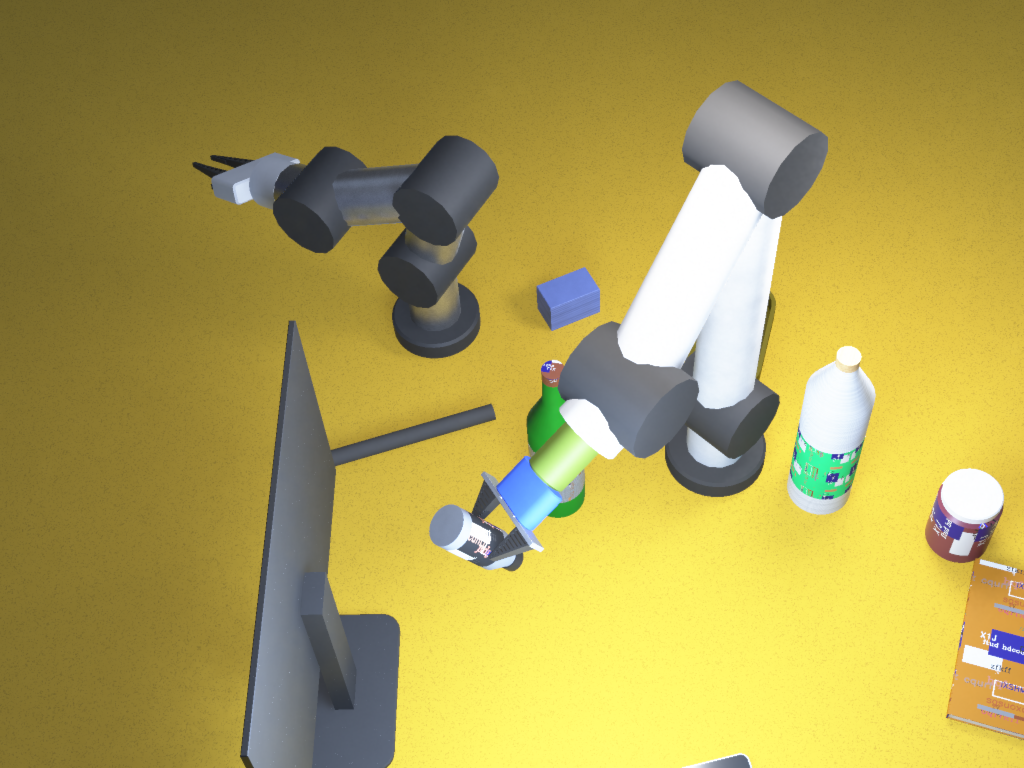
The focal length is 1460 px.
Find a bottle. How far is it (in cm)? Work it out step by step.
Pixel: (831, 434)
Edge pixels: (799, 423), (864, 436)
Size in pixels = sqrt((864 - 799)**2 + (436 - 423)**2) = 66 px
Physical size ~ 8.4 cm
Distance = focal length * physical size / size in pixels = 1460 * 8.4 / 66 = 185.8 cm
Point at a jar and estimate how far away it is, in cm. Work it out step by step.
Pixel: (964, 515)
Edge pixels: (947, 559), (982, 471)
Size in pixels = sqrt((982 - 947)**2 + (559 - 471)**2) = 95 px
Physical size ~ 13.2 cm
Distance = focal length * physical size / size in pixels = 1460 * 13.2 / 95 = 202.9 cm
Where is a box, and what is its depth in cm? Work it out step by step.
Pixel: (568, 299)
Edge pixels: (539, 310), (598, 287)
Size in pixels = sqrt((598 - 539)**2 + (310 - 287)**2) = 63 px
Physical size ~ 9.6 cm
Distance = focal length * physical size / size in pixels = 1460 * 9.6 / 63 = 222.5 cm
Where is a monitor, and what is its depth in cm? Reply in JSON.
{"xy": [311, 615], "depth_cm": 168.1}
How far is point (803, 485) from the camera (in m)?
2.007
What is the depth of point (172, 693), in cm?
193.4
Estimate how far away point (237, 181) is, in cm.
212.2
